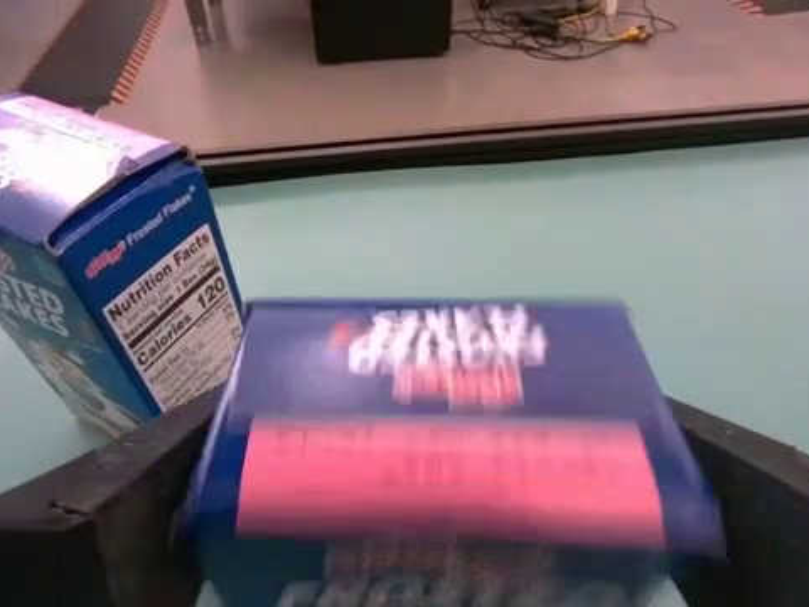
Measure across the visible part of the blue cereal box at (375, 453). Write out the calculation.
Real size ≈ 6.2 cm
Edges: (206, 453), (688, 453)
Apparent size = 688 - 206 = 482 px
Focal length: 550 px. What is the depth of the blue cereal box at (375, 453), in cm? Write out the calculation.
Depth = focal length · real size / apparent size = 550 · 6.2 / 482 = 7.1 cm
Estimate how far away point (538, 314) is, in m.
0.088
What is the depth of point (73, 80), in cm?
231.6
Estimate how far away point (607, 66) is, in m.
2.517
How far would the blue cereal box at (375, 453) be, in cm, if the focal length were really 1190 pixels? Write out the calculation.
Depth = focal length · real size / apparent size = 1190 · 6.2 / 482 = 15.3 cm
